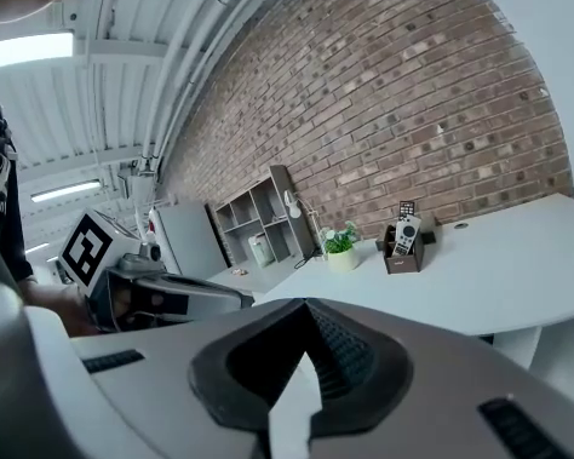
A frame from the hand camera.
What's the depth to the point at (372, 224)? 0.886 metres.
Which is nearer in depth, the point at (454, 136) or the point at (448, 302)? The point at (448, 302).
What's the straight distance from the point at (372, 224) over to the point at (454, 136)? 0.562 metres.
